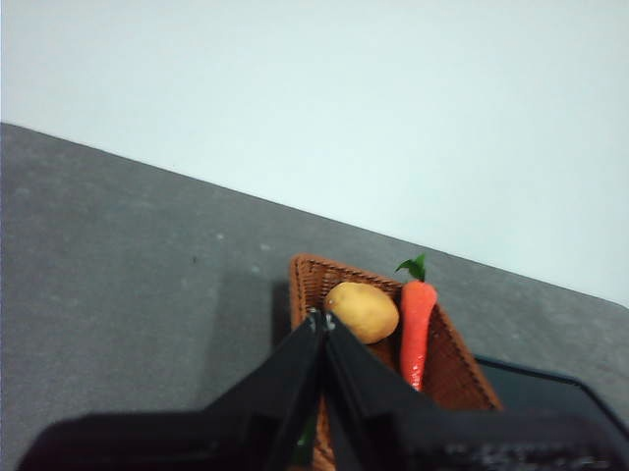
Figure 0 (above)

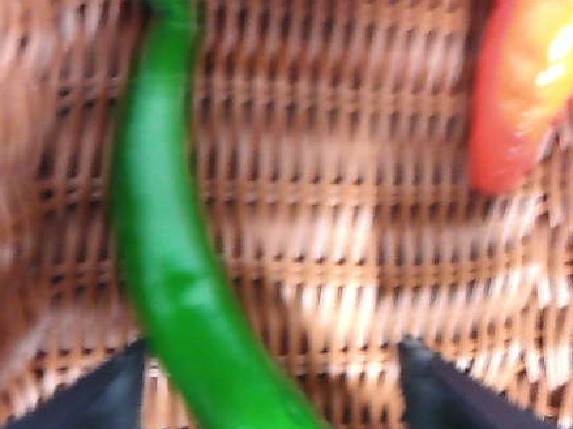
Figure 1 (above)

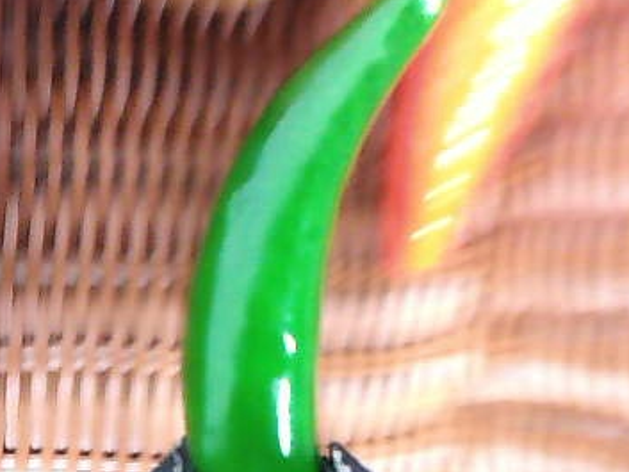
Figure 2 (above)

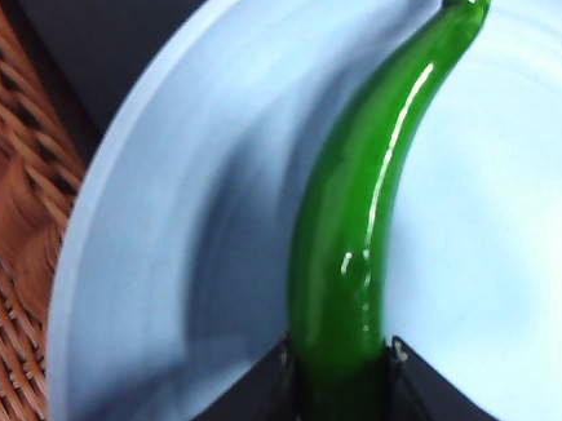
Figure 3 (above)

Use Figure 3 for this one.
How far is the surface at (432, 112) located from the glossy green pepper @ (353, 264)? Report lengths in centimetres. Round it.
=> That's roughly 6 centimetres.
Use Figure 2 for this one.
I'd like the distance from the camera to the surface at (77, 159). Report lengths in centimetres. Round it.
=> Roughly 17 centimetres from the viewpoint.
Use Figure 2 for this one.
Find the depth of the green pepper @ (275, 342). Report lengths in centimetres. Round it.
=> That's 11 centimetres.
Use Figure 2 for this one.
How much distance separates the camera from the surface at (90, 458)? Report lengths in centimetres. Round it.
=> The surface at (90, 458) sits about 17 centimetres away.
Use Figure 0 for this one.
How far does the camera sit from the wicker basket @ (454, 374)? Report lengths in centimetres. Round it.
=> Looks like 44 centimetres.
